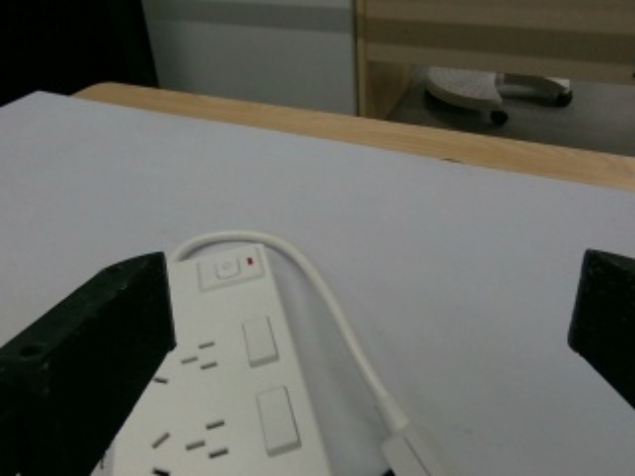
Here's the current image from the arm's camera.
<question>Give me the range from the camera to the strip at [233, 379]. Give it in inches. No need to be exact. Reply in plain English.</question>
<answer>The strip at [233, 379] sits 8 inches from the camera.</answer>
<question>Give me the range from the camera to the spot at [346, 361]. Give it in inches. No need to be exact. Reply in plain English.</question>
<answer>The spot at [346, 361] sits 9 inches from the camera.</answer>
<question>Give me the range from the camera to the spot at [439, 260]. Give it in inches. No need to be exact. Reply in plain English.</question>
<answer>The spot at [439, 260] sits 11 inches from the camera.</answer>
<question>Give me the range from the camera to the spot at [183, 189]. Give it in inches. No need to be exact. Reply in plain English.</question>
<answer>The spot at [183, 189] sits 15 inches from the camera.</answer>
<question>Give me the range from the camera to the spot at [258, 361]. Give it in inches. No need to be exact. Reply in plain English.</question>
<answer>The spot at [258, 361] sits 8 inches from the camera.</answer>
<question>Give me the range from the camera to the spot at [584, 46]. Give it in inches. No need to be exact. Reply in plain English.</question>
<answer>The spot at [584, 46] sits 46 inches from the camera.</answer>
